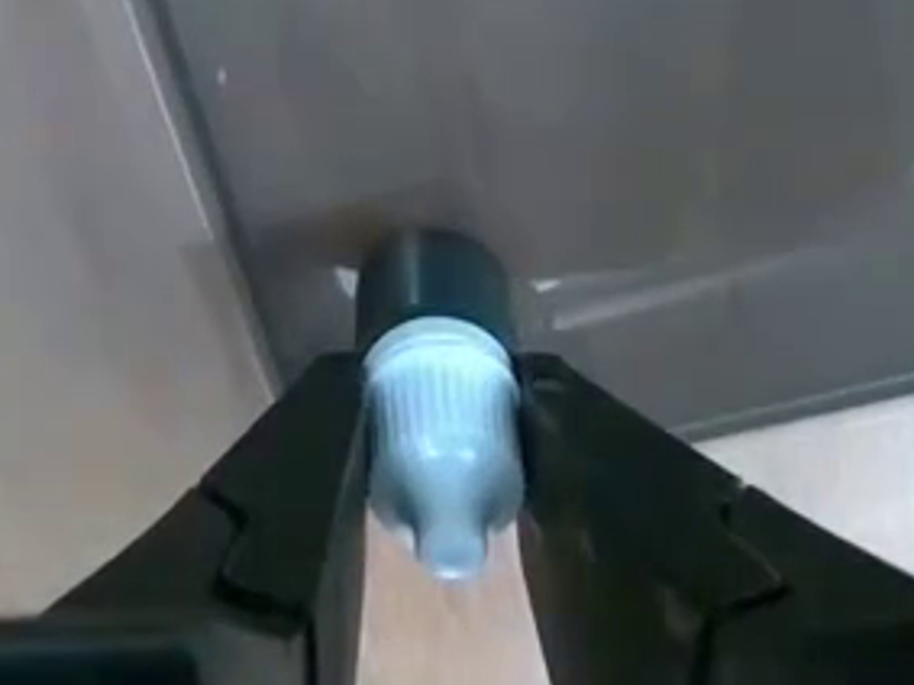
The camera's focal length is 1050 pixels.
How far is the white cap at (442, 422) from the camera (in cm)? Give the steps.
Real span ~ 2.5 cm
Edges: (436, 317), (452, 581)
Span in the image = sqrt((452 - 436)**2 + (581 - 317)**2) = 264 px
Depth = focal length * real span / span in the image = 1050 * 2.5 / 264 = 9.9 cm
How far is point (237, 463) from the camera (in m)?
0.078
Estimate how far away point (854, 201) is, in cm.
12.3
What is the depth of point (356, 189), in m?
0.127
